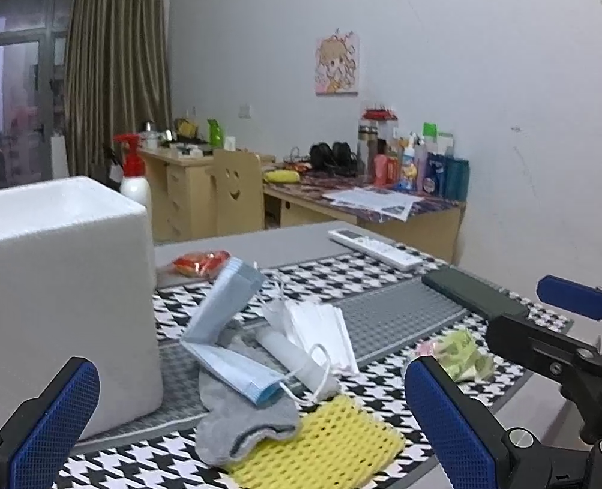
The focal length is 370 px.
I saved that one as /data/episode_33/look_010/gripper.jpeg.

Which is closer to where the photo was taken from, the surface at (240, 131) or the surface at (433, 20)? the surface at (433, 20)
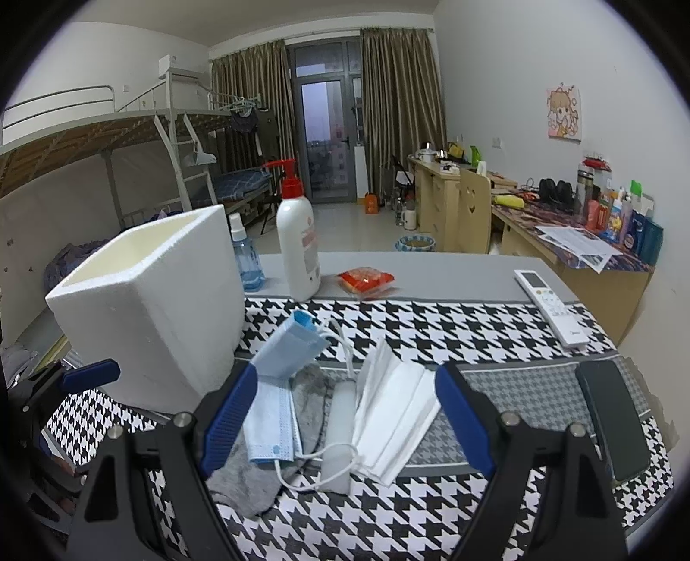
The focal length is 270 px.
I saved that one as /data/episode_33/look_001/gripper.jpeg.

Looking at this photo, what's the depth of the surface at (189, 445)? 60 mm
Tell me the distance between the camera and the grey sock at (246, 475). 161 mm
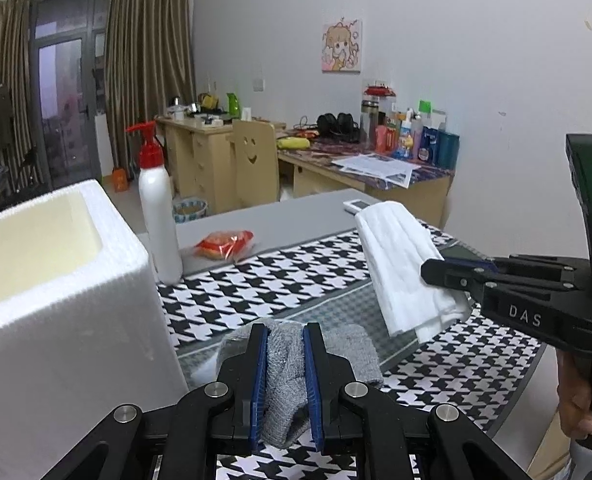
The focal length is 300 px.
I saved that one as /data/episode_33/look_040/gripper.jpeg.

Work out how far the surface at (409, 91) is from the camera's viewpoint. 1151 mm
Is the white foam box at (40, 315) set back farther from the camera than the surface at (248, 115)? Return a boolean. false
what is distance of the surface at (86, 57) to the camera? 2403 mm
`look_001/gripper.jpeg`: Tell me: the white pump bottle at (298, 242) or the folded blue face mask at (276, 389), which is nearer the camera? the folded blue face mask
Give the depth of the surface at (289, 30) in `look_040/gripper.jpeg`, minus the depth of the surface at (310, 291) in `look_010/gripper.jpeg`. 1138 mm
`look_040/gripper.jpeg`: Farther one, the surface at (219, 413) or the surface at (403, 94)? the surface at (403, 94)
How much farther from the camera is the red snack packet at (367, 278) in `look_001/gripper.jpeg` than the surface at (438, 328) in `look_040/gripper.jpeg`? 185 mm
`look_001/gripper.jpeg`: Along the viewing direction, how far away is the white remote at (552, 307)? 292 mm
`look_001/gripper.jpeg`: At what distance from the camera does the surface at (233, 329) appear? 301 mm
